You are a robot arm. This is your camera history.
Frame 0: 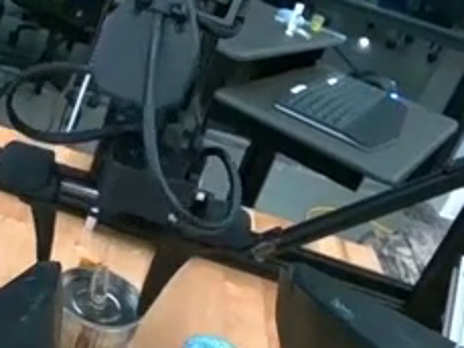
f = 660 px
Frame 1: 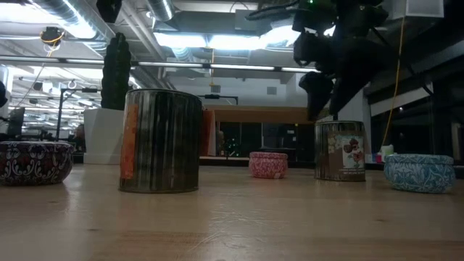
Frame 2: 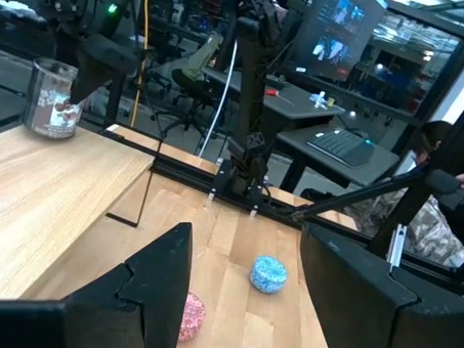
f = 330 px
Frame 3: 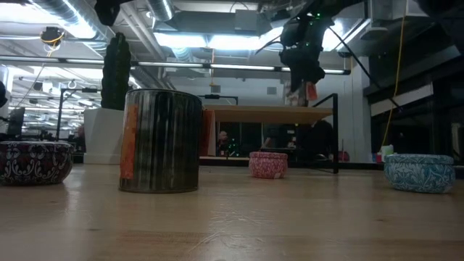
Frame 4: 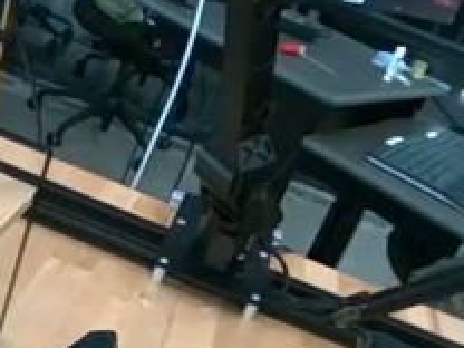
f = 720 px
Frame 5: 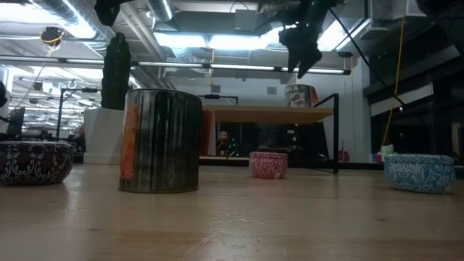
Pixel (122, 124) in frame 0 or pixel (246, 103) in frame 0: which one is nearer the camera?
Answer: pixel (122, 124) in frame 0
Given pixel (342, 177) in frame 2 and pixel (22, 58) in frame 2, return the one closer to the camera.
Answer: pixel (342, 177) in frame 2
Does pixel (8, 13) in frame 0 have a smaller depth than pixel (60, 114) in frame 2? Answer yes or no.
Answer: No
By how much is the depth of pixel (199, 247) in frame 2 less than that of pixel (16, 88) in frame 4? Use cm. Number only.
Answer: 276
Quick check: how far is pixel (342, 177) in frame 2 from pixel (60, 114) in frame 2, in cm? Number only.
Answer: 90
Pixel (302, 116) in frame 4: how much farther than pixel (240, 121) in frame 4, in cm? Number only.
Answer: 52
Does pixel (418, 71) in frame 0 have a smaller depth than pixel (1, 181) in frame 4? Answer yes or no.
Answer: No
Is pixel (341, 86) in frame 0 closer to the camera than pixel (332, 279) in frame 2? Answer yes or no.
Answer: No
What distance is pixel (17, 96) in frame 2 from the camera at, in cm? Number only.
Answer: 274
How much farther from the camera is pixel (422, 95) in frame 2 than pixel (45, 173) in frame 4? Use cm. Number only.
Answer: 274
